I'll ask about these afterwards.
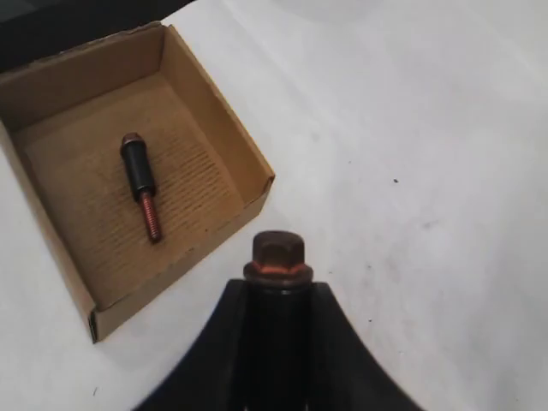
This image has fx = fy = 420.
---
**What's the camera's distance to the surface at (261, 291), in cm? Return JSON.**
{"result_cm": 10.2}

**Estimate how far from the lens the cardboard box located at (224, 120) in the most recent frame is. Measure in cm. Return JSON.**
{"result_cm": 30.9}

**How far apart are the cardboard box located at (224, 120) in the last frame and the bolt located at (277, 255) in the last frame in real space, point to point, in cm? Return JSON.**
{"result_cm": 21.6}

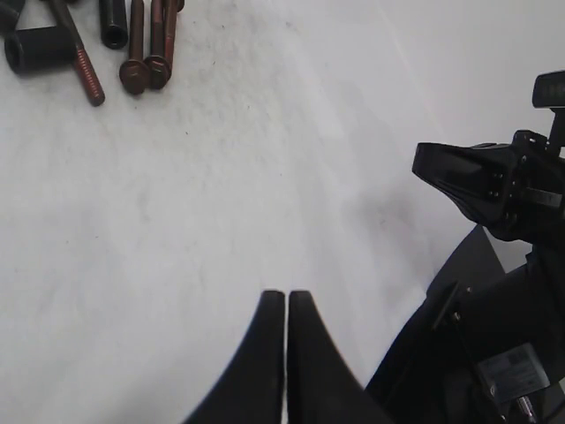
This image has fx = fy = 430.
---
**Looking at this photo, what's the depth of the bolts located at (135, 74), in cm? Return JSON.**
{"result_cm": 25.8}

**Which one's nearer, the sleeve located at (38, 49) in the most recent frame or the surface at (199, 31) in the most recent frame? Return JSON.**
{"result": "sleeve located at (38, 49) in the most recent frame"}

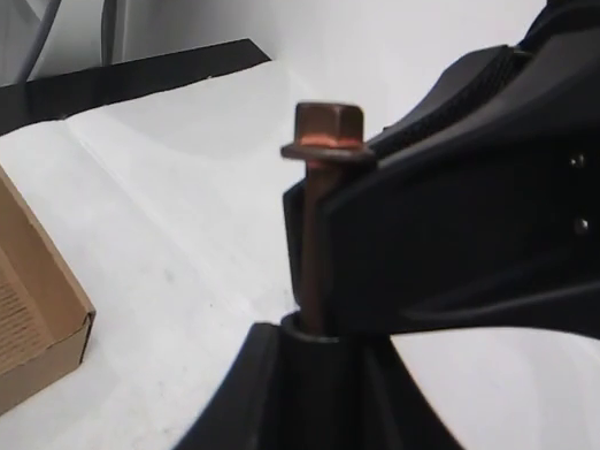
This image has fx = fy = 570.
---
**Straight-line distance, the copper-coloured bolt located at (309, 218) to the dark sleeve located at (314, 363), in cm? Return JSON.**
{"result_cm": 2.5}

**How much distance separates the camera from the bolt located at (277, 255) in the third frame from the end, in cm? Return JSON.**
{"result_cm": 10.7}

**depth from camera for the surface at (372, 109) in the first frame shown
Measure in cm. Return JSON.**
{"result_cm": 41.3}

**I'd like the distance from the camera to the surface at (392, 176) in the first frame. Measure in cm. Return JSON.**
{"result_cm": 37.0}

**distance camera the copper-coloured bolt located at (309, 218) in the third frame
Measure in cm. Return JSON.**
{"result_cm": 10.3}

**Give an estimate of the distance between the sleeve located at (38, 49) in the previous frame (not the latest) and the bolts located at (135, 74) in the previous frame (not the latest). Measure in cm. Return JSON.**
{"result_cm": 5.1}

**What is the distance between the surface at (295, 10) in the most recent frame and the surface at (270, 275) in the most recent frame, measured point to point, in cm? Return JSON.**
{"result_cm": 33.4}

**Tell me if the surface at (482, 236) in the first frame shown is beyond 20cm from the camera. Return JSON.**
{"result": true}

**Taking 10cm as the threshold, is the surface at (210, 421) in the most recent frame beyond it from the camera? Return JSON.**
{"result": false}

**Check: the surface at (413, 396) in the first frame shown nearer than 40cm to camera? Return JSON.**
{"result": true}

